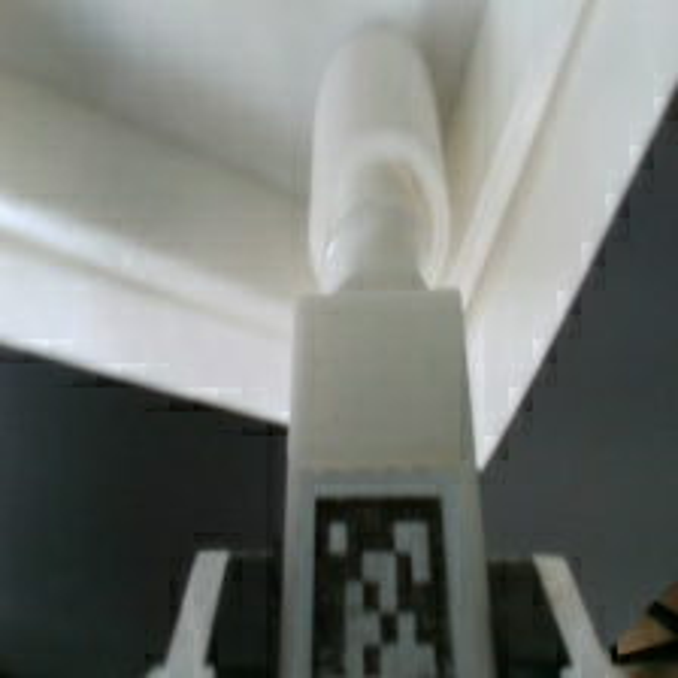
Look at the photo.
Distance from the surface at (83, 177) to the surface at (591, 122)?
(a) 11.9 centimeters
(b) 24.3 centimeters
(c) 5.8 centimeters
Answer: a
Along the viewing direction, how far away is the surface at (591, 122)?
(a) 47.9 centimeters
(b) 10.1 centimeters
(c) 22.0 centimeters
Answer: b
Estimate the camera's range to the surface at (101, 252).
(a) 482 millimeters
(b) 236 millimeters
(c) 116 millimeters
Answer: c
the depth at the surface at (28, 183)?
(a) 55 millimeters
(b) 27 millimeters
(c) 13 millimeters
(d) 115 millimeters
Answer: d
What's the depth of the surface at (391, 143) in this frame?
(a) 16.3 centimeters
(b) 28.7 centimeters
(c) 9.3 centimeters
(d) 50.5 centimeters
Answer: c
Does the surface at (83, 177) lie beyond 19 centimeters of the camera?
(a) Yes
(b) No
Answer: b
